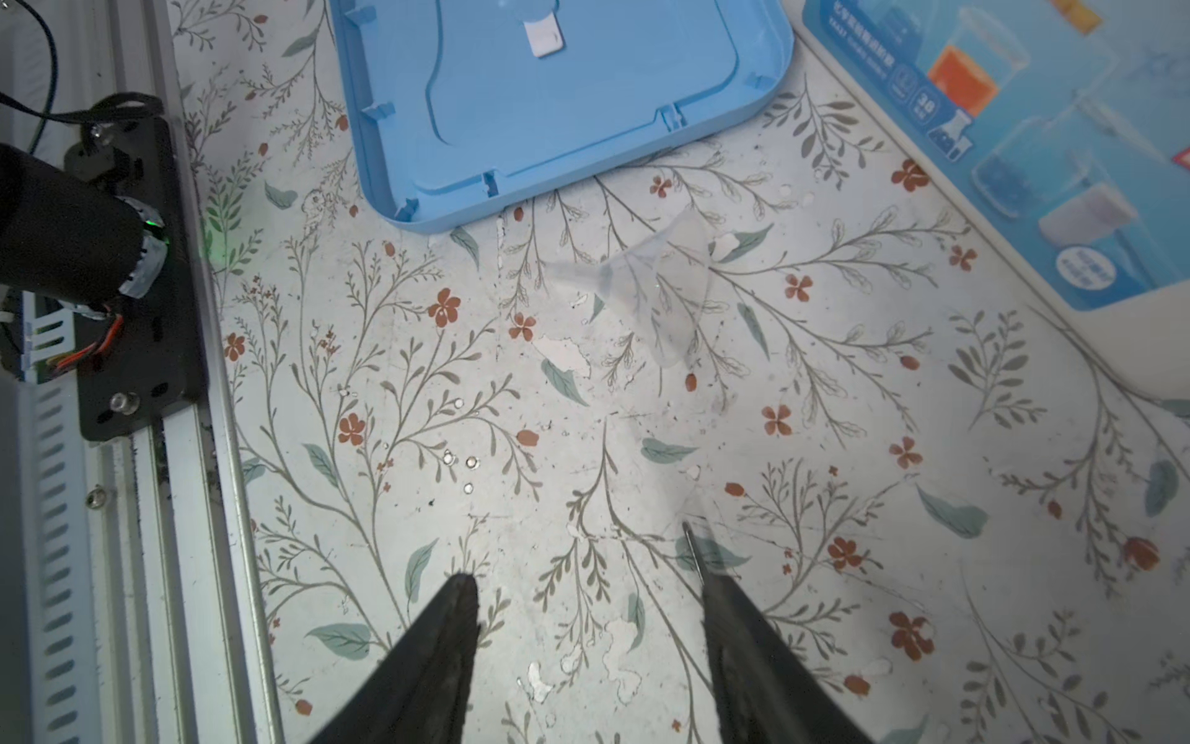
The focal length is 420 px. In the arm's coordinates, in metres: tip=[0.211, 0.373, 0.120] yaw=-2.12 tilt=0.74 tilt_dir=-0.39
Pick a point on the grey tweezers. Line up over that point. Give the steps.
Grey tweezers: at (690, 541)
Where the gripper would land: (618, 540)
Error right in the picture ~ 0.031 m
Error up in the picture ~ 0.001 m
Picture right, in the arm's axes = (cos(yaw), sin(yaw)) = (cos(-2.12), sin(-2.12)) = (-0.522, -0.853)
Picture up, in the arm's axes = (-sin(yaw), cos(yaw)) = (0.853, -0.522)
Move = error right * picture right + error up * picture up = 0.031 * (-0.522, -0.853) + 0.001 * (0.853, -0.522) = (-0.015, -0.027) m
Target = tip + move = (0.211, 0.373) + (-0.015, -0.027) = (0.196, 0.346) m
Length of the move = sqrt((-0.015)**2 + (-0.027)**2) = 0.031 m
Already lined up (within 0.02 m)? 0.031 >= 0.02, so no
